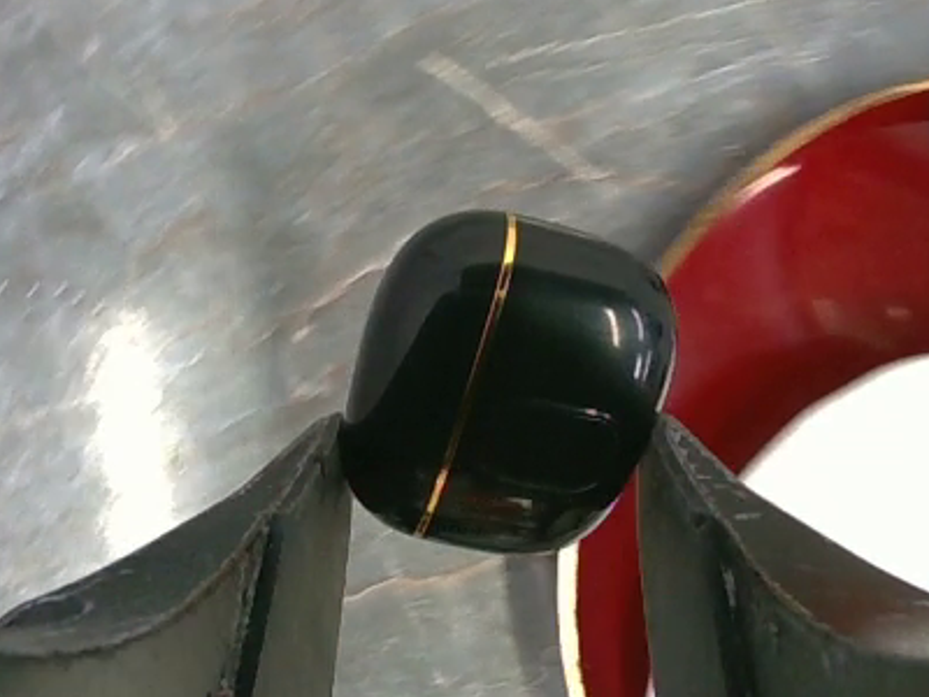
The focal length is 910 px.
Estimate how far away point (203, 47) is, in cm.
24.7
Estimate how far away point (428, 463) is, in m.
0.13
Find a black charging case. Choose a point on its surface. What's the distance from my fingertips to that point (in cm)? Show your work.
Where the fingertips would meet: at (497, 433), depth ≈ 14.9 cm
Black charging case: at (507, 372), depth ≈ 12.4 cm
Forward = object depth - fingertip depth = 12.4 - 14.9 = -2.5 cm
Right of the fingertips ≈ 0.2 cm
Down from the fingertips ≈ -1.1 cm
Straight-line distance = √(forward² + right² + down²) = √((-2.5)² + 0.2² + (-1.1)²) = 2.7 cm
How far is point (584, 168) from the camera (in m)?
0.28
